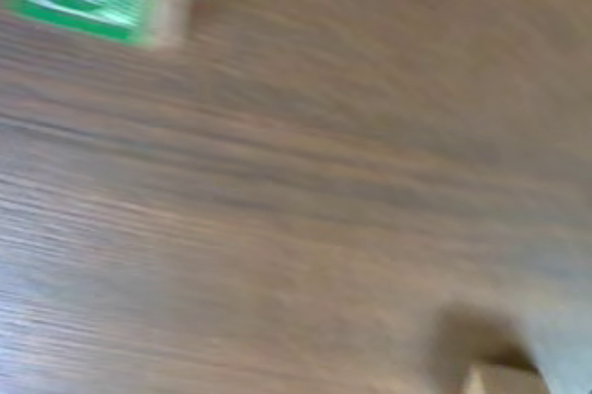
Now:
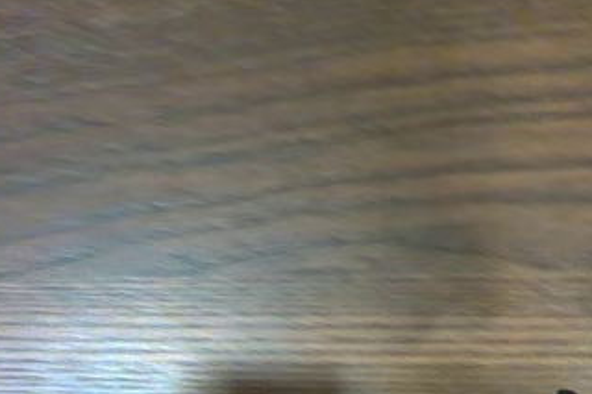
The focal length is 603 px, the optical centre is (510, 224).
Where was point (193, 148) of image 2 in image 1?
out of view
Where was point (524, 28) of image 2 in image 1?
out of view
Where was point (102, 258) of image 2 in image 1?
[524, 262]
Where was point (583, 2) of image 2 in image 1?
out of view
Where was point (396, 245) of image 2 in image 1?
out of view
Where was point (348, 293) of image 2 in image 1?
out of view
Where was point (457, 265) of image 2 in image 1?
out of view
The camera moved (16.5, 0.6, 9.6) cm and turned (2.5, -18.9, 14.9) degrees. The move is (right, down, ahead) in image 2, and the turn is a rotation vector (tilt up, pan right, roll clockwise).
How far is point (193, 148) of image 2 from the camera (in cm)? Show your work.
Same point in image 1: out of view, so can't triangulate
Estimated depth ≈ 11.3 cm
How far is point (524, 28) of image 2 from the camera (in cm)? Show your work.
Same point in image 1: out of view, so can't triangulate
Estimated depth ≈ 10.4 cm
